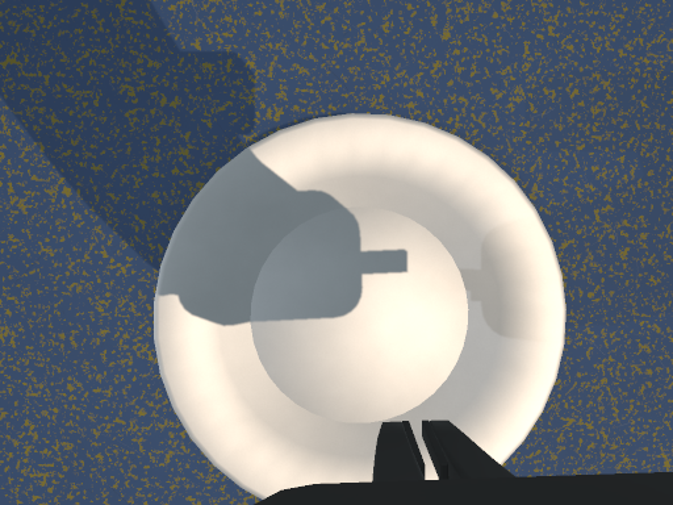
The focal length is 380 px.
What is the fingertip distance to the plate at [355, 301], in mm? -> 115
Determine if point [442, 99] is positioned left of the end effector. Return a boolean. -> false
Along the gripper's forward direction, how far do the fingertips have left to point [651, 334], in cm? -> 12.2
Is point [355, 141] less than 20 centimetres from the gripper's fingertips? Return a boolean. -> true
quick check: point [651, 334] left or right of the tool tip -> right
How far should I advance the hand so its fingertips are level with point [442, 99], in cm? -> 12.4
